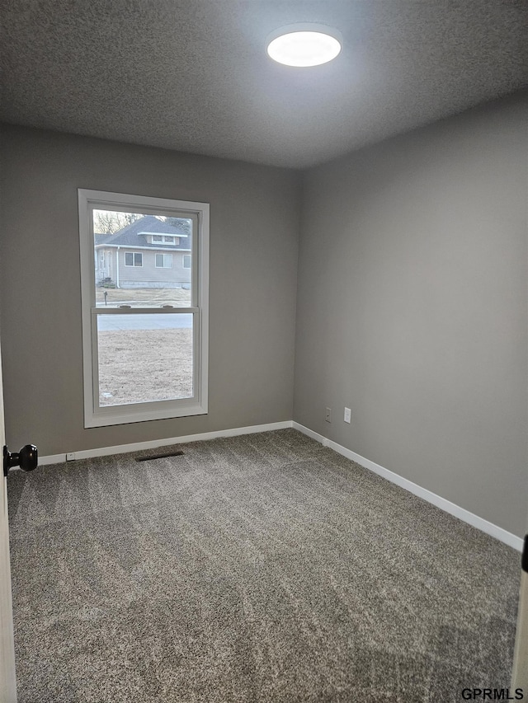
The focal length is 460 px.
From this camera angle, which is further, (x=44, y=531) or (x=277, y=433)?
(x=277, y=433)

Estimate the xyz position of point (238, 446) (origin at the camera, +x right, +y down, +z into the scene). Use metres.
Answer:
(-0.22, 0.83, 4.04)

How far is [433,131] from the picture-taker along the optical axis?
2938 mm

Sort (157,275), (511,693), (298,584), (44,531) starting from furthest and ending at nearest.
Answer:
(157,275), (44,531), (298,584), (511,693)

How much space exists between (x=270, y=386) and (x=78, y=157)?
2.50 meters

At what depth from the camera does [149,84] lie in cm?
246

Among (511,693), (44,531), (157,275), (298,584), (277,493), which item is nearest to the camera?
(511,693)

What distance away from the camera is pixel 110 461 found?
3629 mm

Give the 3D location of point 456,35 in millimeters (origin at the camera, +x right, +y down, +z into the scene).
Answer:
(805, -1321, 1933)

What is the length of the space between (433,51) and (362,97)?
0.56m

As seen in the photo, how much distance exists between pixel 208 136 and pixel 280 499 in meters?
2.60

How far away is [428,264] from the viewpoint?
3037mm

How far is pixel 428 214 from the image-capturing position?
119 inches

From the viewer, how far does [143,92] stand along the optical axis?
2.56m

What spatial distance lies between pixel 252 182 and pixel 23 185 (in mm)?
1830

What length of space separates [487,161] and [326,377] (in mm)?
2093

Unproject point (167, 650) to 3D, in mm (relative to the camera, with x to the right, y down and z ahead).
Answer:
(-374, 1166, 1800)

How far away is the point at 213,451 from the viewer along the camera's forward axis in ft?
12.8

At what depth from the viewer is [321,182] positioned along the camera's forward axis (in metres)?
4.04

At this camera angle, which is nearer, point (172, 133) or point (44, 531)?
point (44, 531)

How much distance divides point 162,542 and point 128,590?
418 mm

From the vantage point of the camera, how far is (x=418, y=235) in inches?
122
